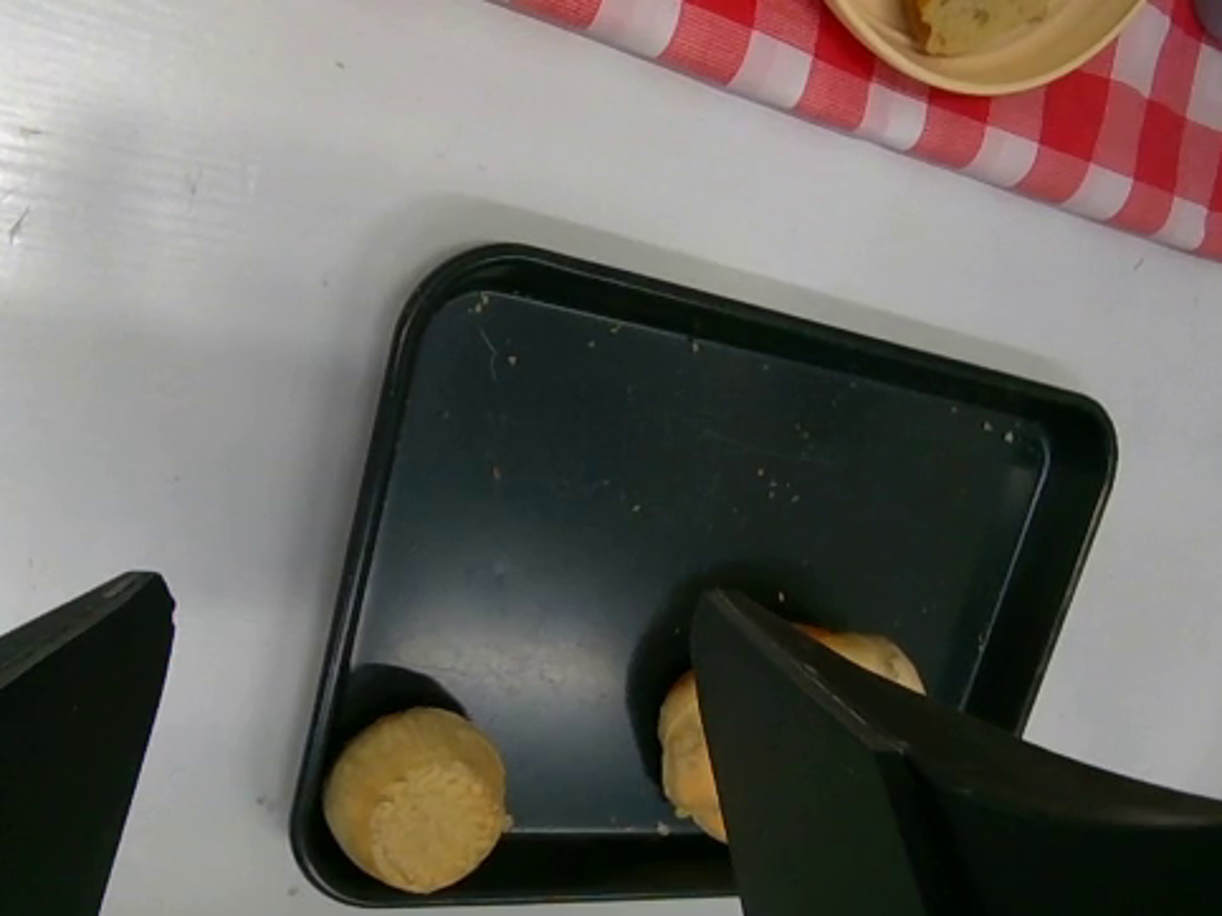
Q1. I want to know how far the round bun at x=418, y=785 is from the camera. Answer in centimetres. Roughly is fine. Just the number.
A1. 34

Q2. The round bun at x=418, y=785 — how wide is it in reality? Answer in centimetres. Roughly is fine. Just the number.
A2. 6

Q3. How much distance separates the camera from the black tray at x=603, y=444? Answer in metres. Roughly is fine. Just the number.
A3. 0.37

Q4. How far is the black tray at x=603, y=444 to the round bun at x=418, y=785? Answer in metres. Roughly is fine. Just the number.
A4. 0.14

